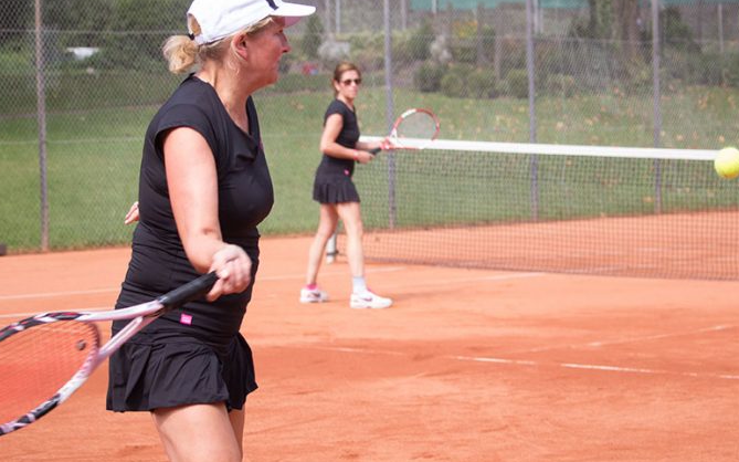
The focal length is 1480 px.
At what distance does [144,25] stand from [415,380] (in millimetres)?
9000

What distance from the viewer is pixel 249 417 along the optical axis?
763 centimetres

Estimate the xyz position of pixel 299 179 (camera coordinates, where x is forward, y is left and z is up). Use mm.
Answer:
(18705, 879, 649)

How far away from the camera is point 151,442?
707 centimetres

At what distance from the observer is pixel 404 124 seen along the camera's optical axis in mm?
17352

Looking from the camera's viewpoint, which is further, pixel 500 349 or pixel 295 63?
pixel 295 63

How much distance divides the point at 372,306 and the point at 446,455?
4.76m

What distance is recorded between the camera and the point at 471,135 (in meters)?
19.9

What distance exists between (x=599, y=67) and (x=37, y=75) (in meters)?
8.14

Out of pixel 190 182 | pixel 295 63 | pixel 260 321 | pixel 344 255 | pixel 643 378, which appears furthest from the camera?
pixel 295 63

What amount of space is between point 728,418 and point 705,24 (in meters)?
15.2

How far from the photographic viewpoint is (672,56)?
2068 cm

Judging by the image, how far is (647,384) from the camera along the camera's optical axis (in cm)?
841

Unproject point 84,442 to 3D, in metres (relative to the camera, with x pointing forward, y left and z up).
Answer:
(7.08, 1.36, -1.01)

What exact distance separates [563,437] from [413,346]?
2.78 metres

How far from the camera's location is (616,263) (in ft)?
47.9

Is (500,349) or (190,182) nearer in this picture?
(190,182)

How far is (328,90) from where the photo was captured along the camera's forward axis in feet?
64.7

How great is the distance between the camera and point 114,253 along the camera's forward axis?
1548 cm

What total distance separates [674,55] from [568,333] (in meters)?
11.3

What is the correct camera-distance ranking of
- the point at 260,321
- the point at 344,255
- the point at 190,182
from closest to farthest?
1. the point at 190,182
2. the point at 260,321
3. the point at 344,255

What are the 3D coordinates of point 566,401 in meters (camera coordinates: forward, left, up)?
(7.93, -1.05, -0.91)

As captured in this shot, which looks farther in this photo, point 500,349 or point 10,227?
point 10,227
